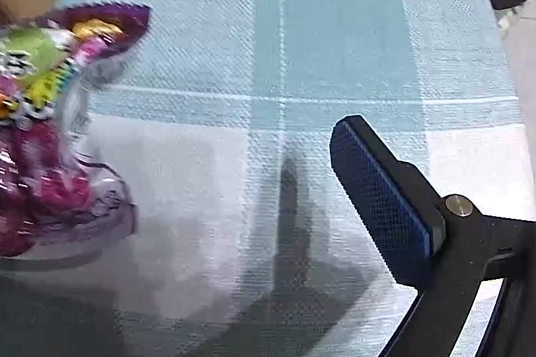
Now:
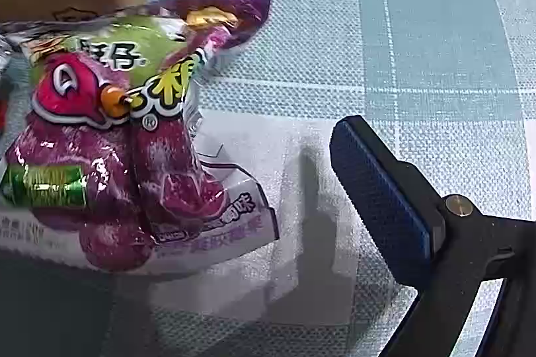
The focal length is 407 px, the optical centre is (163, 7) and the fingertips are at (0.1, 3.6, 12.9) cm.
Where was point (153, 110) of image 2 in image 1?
[26, 113]
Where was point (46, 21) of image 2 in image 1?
out of view
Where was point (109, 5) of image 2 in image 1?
[2, 19]
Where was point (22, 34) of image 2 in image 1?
out of view
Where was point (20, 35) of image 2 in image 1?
out of view
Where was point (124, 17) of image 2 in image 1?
[17, 29]
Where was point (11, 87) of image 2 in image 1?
out of view
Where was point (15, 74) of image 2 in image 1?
out of view
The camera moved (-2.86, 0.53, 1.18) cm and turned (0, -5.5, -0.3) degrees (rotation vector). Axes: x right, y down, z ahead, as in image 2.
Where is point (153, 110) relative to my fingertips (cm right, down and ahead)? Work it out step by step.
Same point in image 1: (26, 113)
Lens distortion: too large to triangulate
Estimated depth: about 11.1 cm
Right of the camera = (x - centre x) * depth / focal length = (153 - 163) * 11.1 / 407 = -0.3 cm
Down from the camera = (y - centre y) * depth / focal length = (110 - 7) * 11.1 / 407 = 2.8 cm
Offset = (right, down, depth) - fingertips = (-0.3, 2.8, 11.1) - (0.1, 3.6, 12.9) = (-0.4, -0.8, -1.8) cm
If I closed now, would that point be between the fingertips? maybe
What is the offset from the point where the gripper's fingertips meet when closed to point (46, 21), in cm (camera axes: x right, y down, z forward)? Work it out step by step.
Same point in image 1: out of view, so can't triangulate
Estimated depth: about 15.1 cm
Right of the camera: about -4.5 cm
Down from the camera: about 0.5 cm
Offset = (right, down, depth) - fingertips = (-4.5, 0.5, 15.1) - (0.1, 3.6, 12.9) = (-4.6, -3.1, 2.2) cm
If I closed now, would that point be between the fingertips? no
